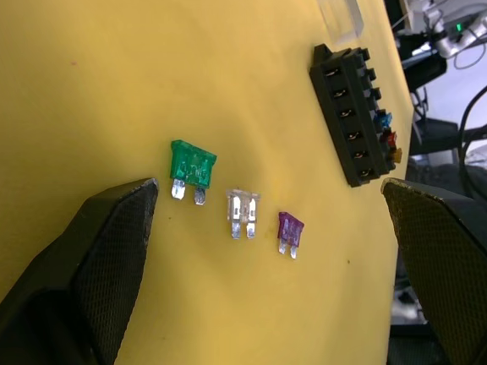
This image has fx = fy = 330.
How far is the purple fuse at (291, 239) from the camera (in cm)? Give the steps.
Real span ≈ 2.0 cm
Edges: (291, 215), (291, 258)
Span in the image = 258 - 215 = 43 px
Depth = focal length * real span / span in the image = 330 * 2.0 / 43 = 15.3 cm
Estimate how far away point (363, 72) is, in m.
0.21
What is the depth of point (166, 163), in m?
0.11
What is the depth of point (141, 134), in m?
0.10
